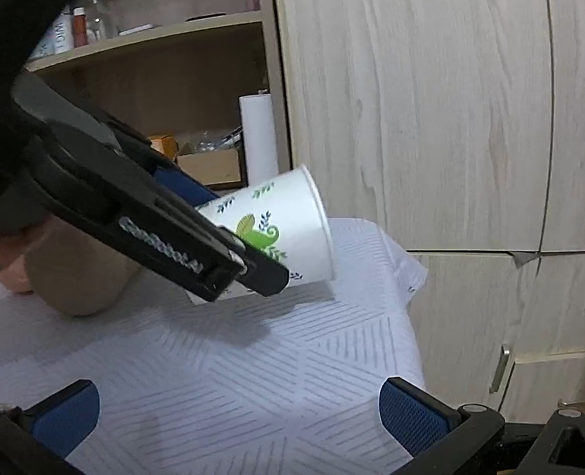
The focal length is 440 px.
point (137,48) ↔ the wardrobe seen at (448,85) distance - 53.9 cm
distance from camera to the wardrobe seen at (448,85) - 55.1 cm
point (247,458) distance to camera - 16.4 cm
deeper of point (137,48) and the paper cup seen at (284,225) - point (137,48)
the white-clothed worktop seen at (243,377) camera depth - 21.5 cm
foreground pick, point (183,389) vs point (344,197) - point (183,389)
depth of point (558,233) - 61.3 cm
lens-to-point (382,23) distance - 52.8 cm
